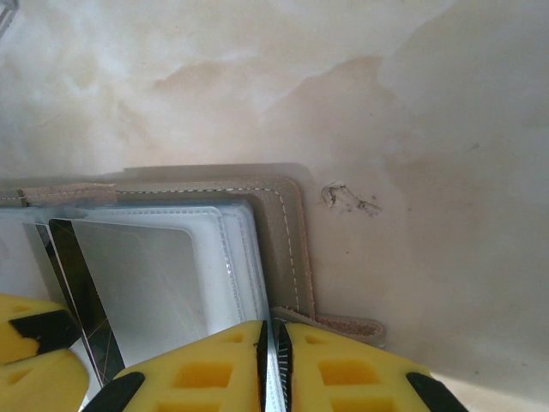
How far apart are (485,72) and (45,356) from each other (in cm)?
13.1

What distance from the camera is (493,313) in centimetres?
7.7

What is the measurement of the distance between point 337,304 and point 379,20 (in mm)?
69

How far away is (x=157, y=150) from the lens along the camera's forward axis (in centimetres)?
9.8

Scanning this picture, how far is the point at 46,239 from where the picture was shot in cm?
12.4

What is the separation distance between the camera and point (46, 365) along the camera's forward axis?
0.309 feet

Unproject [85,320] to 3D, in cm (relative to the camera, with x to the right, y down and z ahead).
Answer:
(-7.4, 4.3, 13.1)

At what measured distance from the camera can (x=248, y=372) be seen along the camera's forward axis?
2.53 inches

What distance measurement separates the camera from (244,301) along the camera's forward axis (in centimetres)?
9.6

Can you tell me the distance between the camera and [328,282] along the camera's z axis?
0.091m

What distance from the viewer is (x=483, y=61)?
61 millimetres

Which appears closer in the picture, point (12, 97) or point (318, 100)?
point (318, 100)

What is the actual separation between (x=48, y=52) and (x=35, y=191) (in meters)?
0.052

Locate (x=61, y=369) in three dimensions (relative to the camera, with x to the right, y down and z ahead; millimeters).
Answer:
(-62, 46, 97)

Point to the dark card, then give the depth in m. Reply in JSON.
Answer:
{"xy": [84, 287], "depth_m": 0.125}

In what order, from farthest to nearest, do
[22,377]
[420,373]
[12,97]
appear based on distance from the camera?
[12,97] → [22,377] → [420,373]

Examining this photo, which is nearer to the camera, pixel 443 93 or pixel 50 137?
pixel 443 93

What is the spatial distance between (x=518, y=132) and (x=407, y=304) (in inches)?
1.80
